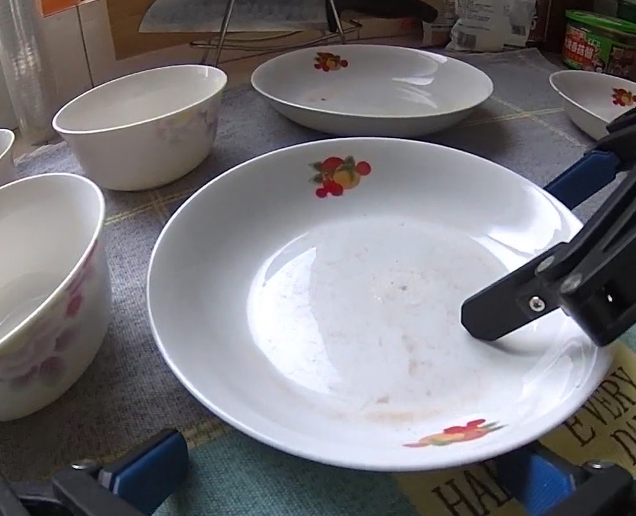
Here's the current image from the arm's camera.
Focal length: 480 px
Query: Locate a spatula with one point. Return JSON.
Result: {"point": null}
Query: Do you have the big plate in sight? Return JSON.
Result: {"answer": true}
